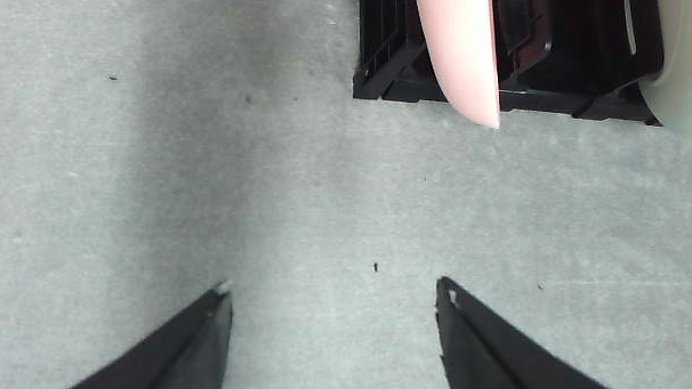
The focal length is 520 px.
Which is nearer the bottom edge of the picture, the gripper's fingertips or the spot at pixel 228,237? The gripper's fingertips are closer to the bottom edge than the spot at pixel 228,237.
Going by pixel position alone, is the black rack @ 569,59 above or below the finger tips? In the shot, the black rack @ 569,59 is above the finger tips.
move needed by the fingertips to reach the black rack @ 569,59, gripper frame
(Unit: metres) Reaching the black rack @ 569,59 means the fingers travel 0.16 metres to the right, 0.02 metres up and 0.25 metres forward.
